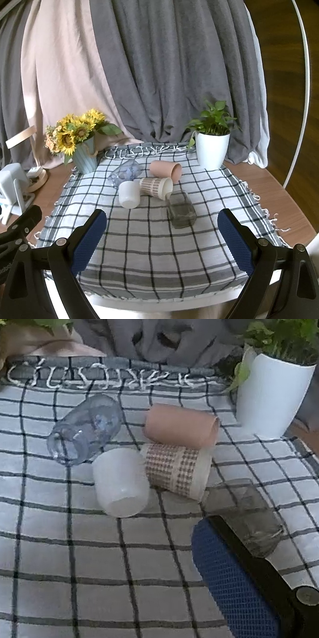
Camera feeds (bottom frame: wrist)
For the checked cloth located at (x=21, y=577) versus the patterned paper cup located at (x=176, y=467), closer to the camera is the checked cloth.
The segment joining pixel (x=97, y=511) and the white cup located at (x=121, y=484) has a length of 0.06 m.
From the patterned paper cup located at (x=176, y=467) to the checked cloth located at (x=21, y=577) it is 0.23 m.
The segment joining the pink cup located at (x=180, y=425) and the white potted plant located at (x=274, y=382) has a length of 0.19 m.
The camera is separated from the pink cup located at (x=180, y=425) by 0.54 m.
